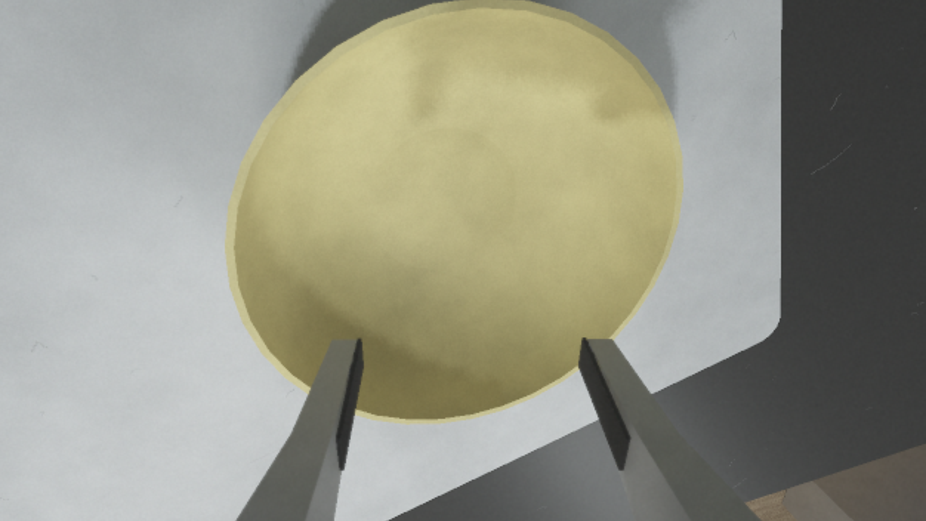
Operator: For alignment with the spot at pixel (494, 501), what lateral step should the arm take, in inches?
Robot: right 1.4 in
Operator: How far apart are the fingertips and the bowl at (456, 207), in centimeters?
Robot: 10.7 cm
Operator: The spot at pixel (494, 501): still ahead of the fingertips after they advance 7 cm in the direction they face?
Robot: yes
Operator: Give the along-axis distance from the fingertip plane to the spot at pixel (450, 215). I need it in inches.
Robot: 4.2 in
